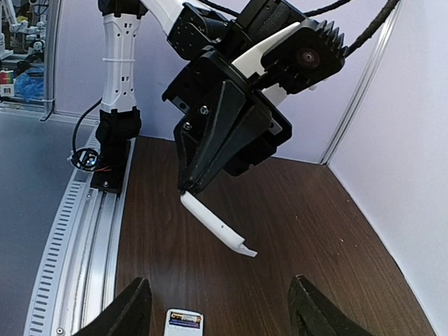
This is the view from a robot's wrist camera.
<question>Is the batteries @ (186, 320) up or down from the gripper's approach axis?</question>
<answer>down</answer>
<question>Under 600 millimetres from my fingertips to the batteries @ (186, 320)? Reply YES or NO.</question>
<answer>YES</answer>
